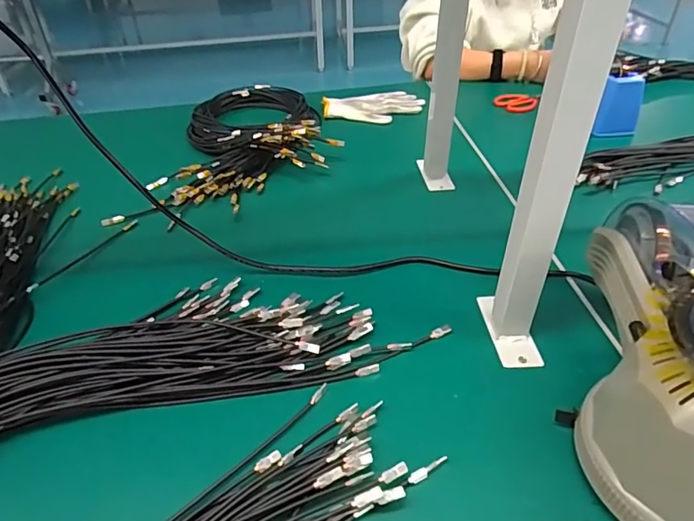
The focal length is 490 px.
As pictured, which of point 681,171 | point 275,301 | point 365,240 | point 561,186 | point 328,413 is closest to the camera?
point 561,186

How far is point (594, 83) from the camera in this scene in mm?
350

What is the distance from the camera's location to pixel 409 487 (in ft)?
1.28

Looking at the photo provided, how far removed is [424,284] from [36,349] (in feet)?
1.39

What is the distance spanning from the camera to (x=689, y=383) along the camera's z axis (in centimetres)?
31.9

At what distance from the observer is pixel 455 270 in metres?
0.59

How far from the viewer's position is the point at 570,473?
399 mm

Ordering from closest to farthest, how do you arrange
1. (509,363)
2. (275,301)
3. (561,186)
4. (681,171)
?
(561,186)
(509,363)
(275,301)
(681,171)

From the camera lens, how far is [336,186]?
0.76 m

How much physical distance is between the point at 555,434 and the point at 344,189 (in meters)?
0.46

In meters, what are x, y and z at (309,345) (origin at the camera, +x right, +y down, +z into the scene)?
(-0.037, 0.083, 0.478)

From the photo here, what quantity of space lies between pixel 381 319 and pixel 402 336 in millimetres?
33

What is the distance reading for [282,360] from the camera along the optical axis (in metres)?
0.49

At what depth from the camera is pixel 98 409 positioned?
0.45 meters

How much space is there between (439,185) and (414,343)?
333 millimetres

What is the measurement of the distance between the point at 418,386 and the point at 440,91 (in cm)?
42.4

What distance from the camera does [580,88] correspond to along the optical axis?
1.154 feet

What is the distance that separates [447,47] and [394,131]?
245mm

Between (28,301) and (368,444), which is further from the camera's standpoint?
(28,301)

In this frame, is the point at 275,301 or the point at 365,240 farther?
the point at 365,240

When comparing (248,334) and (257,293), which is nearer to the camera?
(248,334)

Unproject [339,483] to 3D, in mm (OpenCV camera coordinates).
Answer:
(-6, 174, 384)

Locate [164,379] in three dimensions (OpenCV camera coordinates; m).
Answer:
(-0.178, 0.115, 0.465)
